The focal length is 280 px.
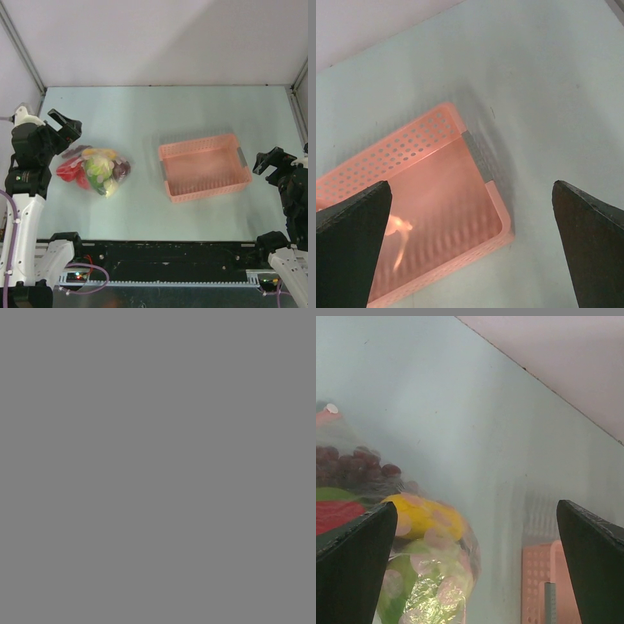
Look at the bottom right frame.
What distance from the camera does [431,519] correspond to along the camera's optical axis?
0.30 m

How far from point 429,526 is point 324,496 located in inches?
4.45

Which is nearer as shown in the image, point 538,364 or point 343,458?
point 343,458

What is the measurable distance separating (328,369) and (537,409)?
16.57 inches

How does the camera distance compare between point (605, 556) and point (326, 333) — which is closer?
point (605, 556)

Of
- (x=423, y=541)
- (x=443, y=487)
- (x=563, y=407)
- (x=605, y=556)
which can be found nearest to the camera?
(x=605, y=556)

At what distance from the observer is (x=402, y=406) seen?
0.45 m

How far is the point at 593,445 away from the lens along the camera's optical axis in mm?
715

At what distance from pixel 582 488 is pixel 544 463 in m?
0.13

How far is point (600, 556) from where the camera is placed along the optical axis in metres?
0.10

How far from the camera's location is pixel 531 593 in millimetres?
458

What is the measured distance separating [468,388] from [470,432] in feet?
0.29

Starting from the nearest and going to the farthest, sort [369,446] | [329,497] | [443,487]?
[329,497]
[369,446]
[443,487]

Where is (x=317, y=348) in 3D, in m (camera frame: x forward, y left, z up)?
(0.398, 0.215, 0.172)

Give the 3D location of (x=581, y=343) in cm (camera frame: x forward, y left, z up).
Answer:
(55.5, -22.5, 25.6)

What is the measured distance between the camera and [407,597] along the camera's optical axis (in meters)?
0.24

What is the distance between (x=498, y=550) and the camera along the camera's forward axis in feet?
1.57

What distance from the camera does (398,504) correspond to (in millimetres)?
291

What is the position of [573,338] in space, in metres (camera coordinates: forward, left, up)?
(0.551, -0.206, 0.263)

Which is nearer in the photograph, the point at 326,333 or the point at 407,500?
the point at 407,500

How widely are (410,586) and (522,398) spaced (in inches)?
18.87

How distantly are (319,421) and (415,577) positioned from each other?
10.18 inches

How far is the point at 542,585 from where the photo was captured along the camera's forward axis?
0.43 m
